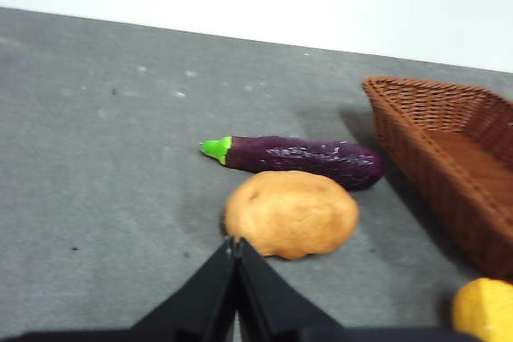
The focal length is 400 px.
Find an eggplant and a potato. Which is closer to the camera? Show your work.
Eggplant: pixel (301, 154), depth: about 36.4 cm
Potato: pixel (291, 213), depth: about 26.5 cm
Compare the depths: 26.5 < 36.4
Closer to the camera: potato
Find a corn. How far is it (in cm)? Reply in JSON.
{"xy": [487, 316], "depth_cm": 23.4}
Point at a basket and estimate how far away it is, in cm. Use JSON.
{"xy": [451, 170], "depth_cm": 32.0}
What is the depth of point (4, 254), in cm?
25.3
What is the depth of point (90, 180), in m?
0.327
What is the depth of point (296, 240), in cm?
27.0
